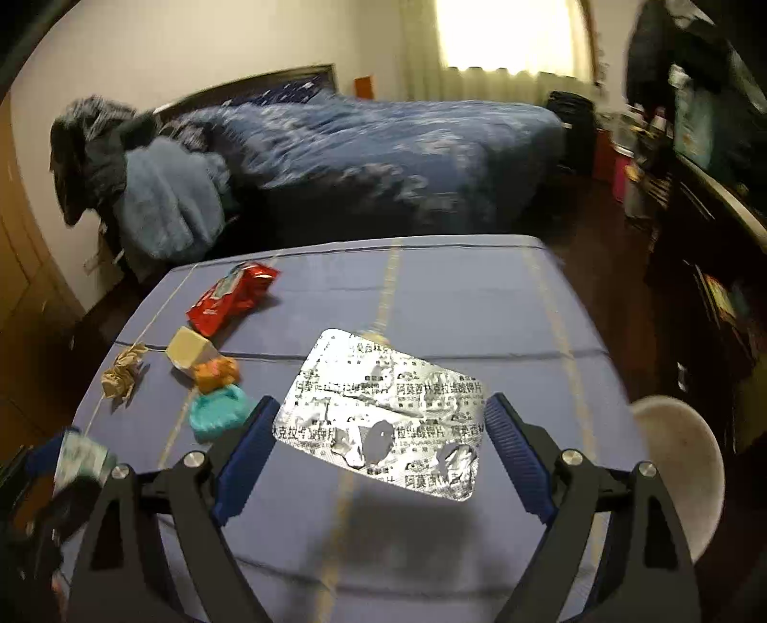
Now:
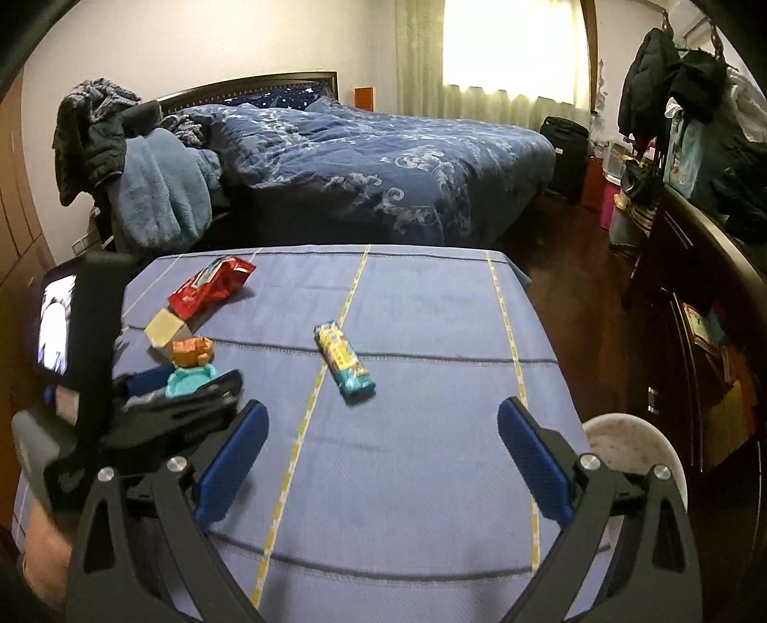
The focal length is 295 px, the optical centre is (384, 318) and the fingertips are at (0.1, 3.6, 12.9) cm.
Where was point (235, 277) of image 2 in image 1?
[258, 284]
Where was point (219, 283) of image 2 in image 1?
[242, 293]
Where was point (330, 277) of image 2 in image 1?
[360, 277]
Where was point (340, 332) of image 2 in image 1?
[378, 336]
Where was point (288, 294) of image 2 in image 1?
[318, 298]
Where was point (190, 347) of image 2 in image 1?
[213, 370]
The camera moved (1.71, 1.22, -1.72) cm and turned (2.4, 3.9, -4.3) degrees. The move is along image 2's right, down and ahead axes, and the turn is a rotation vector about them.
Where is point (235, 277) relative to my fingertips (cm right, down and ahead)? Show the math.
In image 1: (258, 284)
Lens distortion: too large to triangulate
Depth ≈ 29.5 cm
Right of the camera ≈ -16.5 cm
Down from the camera ≈ -4.6 cm
From the fingertips = (right, down, depth) - fingertips = (-16.5, -4.6, 29.5) - (0.1, 3.6, 12.9) = (-16.6, -8.2, 16.6) cm
Between the fingers? no
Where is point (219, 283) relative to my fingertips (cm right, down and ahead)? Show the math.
In image 1: (242, 293)
Lens distortion: too large to triangulate
Depth ≈ 28.5 cm
Right of the camera ≈ -18.1 cm
Down from the camera ≈ -3.8 cm
From the fingertips = (right, down, depth) - fingertips = (-18.1, -3.8, 28.5) - (0.1, 3.6, 12.9) = (-18.2, -7.4, 15.6) cm
Between the fingers? no
